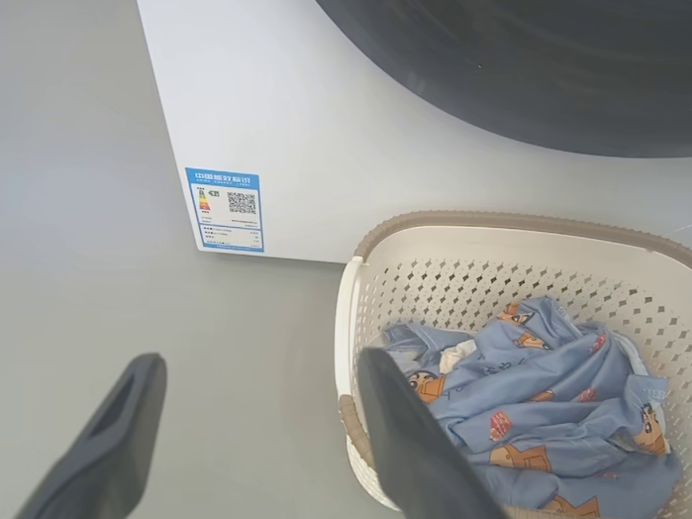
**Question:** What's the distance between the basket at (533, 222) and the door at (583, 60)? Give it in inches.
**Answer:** 5.8

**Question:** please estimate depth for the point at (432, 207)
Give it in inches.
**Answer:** 17.4

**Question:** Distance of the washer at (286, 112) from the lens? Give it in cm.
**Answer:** 36.7

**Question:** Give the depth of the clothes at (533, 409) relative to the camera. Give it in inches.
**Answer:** 15.0

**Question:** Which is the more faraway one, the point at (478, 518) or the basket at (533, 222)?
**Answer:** basket at (533, 222)

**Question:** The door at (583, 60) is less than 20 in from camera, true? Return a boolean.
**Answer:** true

